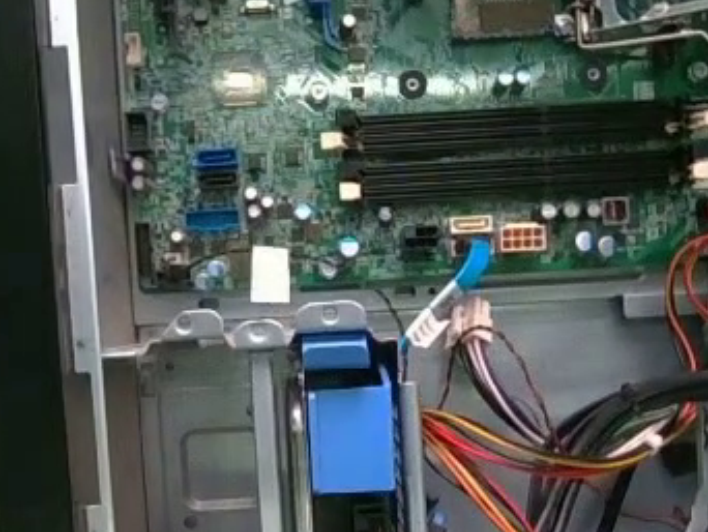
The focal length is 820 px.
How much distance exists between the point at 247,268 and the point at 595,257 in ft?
0.475

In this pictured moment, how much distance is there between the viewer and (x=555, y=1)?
1.166 ft

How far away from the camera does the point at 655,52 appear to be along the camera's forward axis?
1.171 feet

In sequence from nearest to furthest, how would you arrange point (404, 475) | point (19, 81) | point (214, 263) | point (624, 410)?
point (19, 81)
point (404, 475)
point (624, 410)
point (214, 263)

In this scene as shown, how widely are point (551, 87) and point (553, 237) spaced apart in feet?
0.202

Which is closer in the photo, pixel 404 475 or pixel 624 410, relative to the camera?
pixel 404 475

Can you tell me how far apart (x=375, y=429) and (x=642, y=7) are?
0.789ft

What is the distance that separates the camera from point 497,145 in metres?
0.347

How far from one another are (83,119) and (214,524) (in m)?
0.214

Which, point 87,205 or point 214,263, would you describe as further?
point 214,263

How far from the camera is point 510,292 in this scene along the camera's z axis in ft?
1.169

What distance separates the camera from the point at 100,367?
19.0 centimetres

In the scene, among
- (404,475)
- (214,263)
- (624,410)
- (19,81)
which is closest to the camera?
(19,81)

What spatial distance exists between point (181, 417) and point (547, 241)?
173 mm

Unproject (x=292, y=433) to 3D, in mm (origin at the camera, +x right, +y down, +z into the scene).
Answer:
(-16, 44, 210)

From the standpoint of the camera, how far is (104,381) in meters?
0.192

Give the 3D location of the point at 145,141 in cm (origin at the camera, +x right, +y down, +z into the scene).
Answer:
(-8.5, -5.0, 33.8)

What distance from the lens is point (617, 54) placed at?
1.169 ft

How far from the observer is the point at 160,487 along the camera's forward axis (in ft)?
1.139

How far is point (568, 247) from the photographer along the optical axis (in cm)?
34.9

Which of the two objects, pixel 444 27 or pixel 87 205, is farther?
pixel 444 27

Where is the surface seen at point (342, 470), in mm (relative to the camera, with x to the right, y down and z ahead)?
(-3, 51, 200)

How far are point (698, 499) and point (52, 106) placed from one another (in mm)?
260
